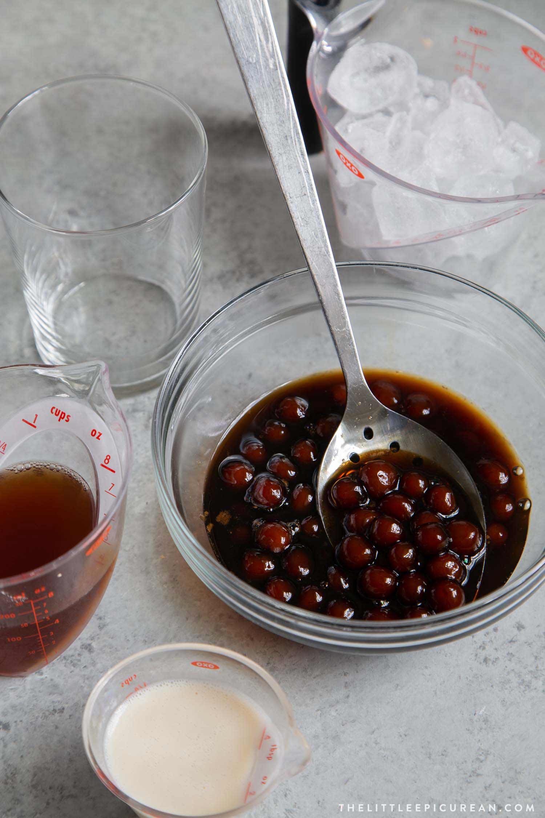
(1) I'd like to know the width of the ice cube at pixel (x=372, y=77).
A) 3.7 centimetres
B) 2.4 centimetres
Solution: A)
